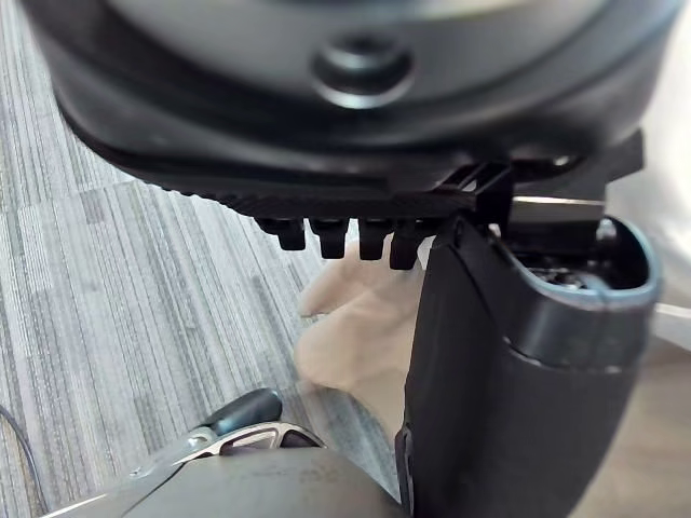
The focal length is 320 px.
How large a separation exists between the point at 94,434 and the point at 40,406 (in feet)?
0.304

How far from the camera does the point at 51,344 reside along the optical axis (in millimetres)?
496

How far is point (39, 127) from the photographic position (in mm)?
589

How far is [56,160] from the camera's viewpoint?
0.578 metres

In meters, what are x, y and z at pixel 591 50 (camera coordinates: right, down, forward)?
(0.029, -0.029, 0.040)

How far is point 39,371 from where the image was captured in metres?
0.482

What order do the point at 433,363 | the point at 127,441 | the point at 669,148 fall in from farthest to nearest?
the point at 127,441 → the point at 669,148 → the point at 433,363

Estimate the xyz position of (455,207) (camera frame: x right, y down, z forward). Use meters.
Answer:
(0.019, -0.014, 0.063)

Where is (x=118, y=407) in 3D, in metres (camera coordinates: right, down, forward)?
(-0.369, 0.197, 0.487)

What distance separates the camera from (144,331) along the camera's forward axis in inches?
20.68

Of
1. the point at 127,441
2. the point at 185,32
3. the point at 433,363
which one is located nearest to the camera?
the point at 185,32

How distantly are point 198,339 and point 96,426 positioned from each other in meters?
0.181

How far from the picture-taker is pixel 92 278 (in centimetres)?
53.4

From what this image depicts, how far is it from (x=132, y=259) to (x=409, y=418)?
24.90 inches

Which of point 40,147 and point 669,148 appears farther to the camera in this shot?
point 40,147

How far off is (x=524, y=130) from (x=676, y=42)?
6.84 inches

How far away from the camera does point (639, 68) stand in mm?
41

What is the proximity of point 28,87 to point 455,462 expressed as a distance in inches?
37.76

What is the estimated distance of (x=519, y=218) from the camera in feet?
0.170

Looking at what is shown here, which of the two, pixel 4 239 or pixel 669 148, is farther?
pixel 4 239

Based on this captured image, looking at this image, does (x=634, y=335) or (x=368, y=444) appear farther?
(x=368, y=444)

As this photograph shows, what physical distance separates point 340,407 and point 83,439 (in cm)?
38.2

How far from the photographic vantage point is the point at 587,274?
0.162 ft
